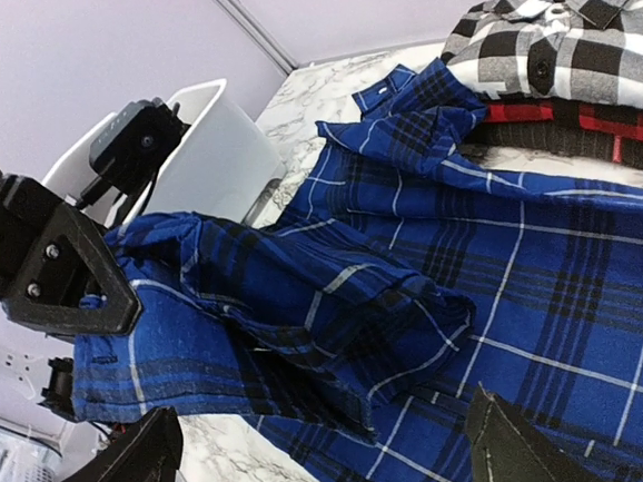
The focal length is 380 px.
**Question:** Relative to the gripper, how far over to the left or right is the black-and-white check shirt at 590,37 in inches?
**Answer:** For the black-and-white check shirt: 8.7 inches right.

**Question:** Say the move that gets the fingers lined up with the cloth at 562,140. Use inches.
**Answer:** Slide 8.8 inches right and 1.5 inches up.

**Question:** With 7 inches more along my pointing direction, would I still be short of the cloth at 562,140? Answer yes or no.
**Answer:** yes

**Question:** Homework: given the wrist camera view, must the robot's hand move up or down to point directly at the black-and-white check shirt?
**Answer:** The answer is up.

